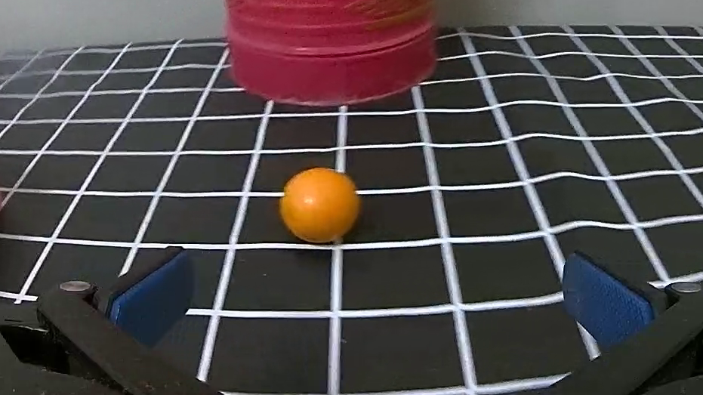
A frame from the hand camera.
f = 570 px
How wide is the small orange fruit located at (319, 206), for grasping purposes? 1.3 in.
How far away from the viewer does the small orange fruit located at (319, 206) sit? 9.0 in.
